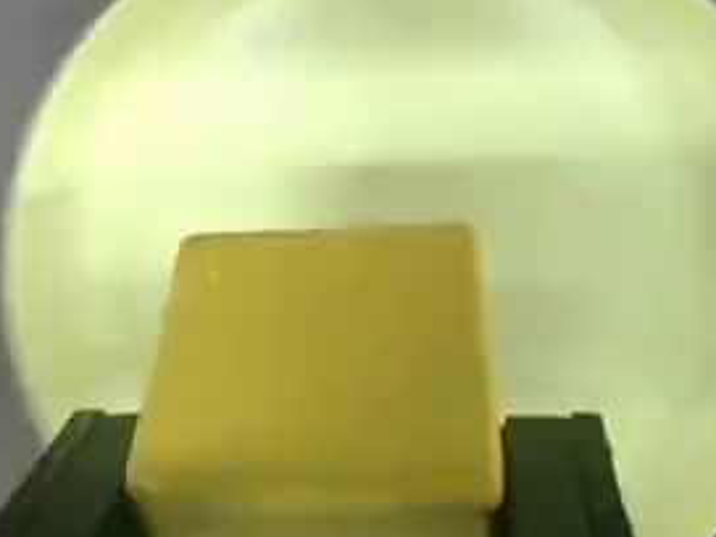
distance camera to the round flat yellow plate located at x=417, y=75 = 23.1 cm
range to pixel x=317, y=88 = 23.3 cm
pixel x=64, y=19 camera depth = 23.8 cm
which nearer pixel x=156, y=501 or pixel x=267, y=204 = Pixel x=156, y=501
camera depth of pixel x=638, y=225 = 23.8 cm
pixel x=443, y=201 depth (from camera) = 24.1 cm
3D dist pixel x=156, y=501 to the round flat yellow plate located at x=417, y=75 = 13.2 cm
sensor-to-pixel x=172, y=93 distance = 23.4 cm
